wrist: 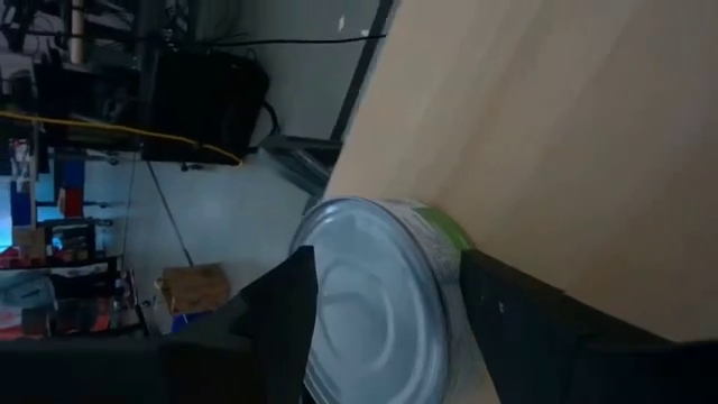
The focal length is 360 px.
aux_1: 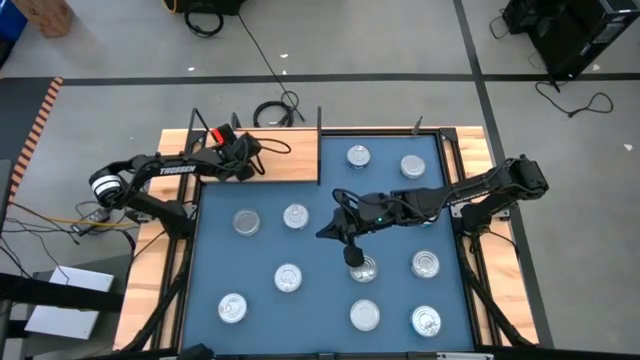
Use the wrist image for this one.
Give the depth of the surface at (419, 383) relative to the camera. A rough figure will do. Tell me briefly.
The surface at (419, 383) sits about 0.1 meters away.
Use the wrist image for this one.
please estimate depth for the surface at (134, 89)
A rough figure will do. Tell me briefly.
It's about 2.1 meters away.
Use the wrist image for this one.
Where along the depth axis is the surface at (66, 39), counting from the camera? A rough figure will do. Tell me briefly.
Its depth is about 1.9 meters.
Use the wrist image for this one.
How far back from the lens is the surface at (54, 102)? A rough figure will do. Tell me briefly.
Maybe 2.1 meters.
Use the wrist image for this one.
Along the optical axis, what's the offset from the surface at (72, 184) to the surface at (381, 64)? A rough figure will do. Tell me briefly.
Looks like -4.5 meters.
